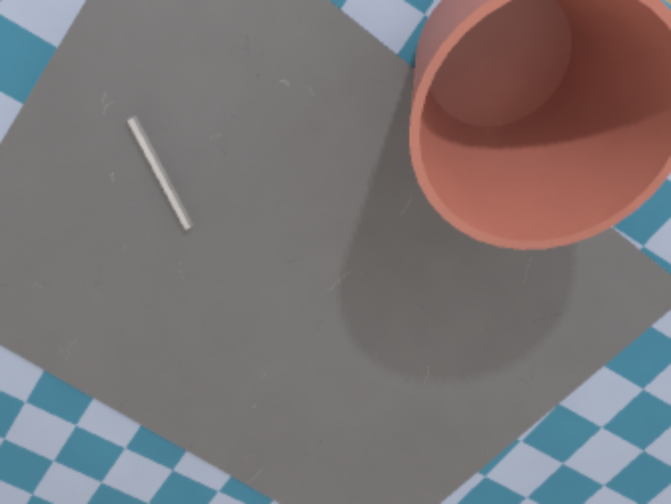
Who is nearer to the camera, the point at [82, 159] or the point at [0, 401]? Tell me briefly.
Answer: The point at [82, 159], it seems.
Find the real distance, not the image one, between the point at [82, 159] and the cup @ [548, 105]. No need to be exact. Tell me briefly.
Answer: About 18 cm apart.
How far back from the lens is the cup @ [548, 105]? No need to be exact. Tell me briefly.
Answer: 34 cm from the camera.
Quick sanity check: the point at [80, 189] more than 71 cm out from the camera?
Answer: No.
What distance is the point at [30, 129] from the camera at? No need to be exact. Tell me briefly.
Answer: Looks like 33 cm.
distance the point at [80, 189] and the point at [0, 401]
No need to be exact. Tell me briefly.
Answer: Somewhere around 12 cm.
